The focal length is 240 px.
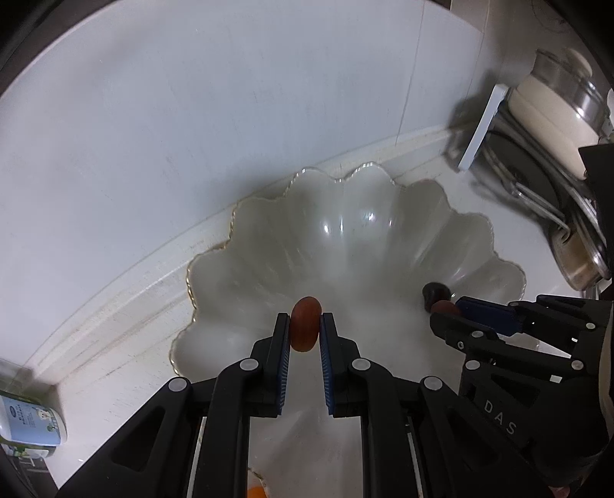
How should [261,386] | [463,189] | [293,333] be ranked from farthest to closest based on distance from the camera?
[463,189] > [293,333] > [261,386]

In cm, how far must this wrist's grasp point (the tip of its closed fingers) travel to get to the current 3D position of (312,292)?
8.0

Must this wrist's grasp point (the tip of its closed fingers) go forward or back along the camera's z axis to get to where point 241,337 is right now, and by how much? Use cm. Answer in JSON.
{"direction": "forward", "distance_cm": 4.4}

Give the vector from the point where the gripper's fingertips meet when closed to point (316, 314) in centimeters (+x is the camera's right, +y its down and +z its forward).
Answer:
(0.6, -0.7, -1.4)

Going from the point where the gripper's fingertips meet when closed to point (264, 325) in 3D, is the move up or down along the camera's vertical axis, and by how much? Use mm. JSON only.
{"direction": "down", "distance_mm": 20}

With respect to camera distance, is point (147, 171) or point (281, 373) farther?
point (147, 171)

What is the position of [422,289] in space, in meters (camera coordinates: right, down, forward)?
(0.113, 0.028, 0.205)

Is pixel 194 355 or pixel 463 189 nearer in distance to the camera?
pixel 194 355

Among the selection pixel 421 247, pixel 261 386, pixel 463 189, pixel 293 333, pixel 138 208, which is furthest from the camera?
pixel 463 189

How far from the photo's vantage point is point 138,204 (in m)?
0.133

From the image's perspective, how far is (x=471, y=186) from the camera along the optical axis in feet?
0.962

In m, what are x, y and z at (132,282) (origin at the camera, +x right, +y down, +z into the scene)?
(-0.155, 0.020, 0.170)

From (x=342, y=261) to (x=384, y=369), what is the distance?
0.154 metres

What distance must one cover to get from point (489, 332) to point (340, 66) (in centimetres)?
20.6

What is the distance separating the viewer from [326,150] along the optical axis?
20.7 centimetres

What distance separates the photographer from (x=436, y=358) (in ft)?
0.573

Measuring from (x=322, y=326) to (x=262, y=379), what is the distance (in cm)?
4.2

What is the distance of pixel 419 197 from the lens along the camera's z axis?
19.9cm

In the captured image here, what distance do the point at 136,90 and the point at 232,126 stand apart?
0.072m

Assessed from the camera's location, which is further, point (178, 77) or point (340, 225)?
point (340, 225)

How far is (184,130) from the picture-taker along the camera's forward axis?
11.6 centimetres

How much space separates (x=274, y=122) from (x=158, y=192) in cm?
9.8

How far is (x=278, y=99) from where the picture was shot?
13.7 cm

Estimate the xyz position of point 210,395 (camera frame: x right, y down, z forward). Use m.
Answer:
(-0.031, 0.045, 0.065)

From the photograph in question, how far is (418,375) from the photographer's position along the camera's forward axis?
17.0 centimetres

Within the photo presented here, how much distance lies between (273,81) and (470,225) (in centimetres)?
20.5

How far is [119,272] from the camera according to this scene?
0.160 meters
